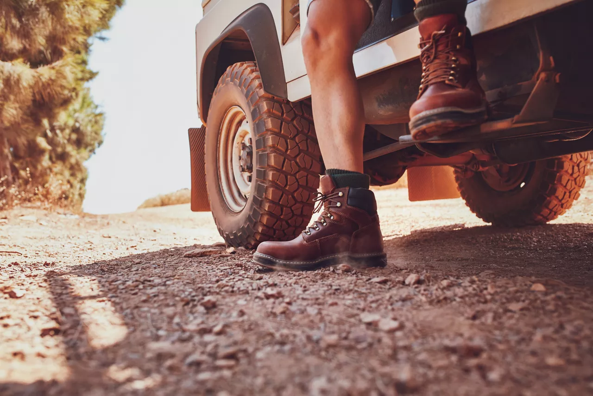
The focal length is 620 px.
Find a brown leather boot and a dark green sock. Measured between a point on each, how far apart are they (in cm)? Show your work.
Brown leather boot: at (331, 235), depth ≈ 150.7 cm
Dark green sock: at (349, 179), depth ≈ 152.0 cm
Gap in the image plane ≈ 14.5 cm
Depth gap = 152.0 − 150.7 = 1.3 cm
Total distance = √(gap in the image plane² + depth gap²) = √(14.5² + 1.3²) = 14.6 cm
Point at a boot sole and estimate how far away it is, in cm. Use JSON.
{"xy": [322, 262], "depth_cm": 151.3}
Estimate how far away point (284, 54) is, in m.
1.87
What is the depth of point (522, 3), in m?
1.25
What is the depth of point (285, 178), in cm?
189.9
